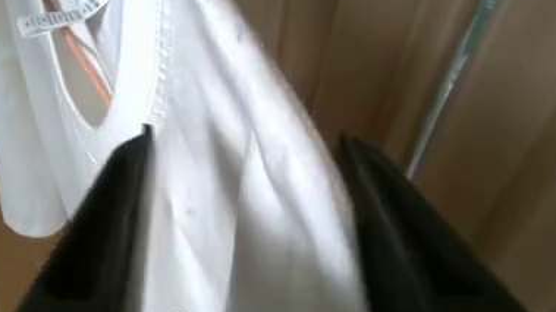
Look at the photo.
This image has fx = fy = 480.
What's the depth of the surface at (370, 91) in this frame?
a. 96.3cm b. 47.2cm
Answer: a. 96.3cm
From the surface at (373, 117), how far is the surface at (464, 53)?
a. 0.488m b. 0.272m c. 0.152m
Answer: b. 0.272m
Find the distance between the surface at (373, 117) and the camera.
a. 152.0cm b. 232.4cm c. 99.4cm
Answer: c. 99.4cm
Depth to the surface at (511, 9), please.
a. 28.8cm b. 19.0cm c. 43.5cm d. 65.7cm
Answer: d. 65.7cm
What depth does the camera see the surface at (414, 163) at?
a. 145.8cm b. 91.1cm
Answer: b. 91.1cm
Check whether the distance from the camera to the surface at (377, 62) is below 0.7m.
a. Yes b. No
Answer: b. No
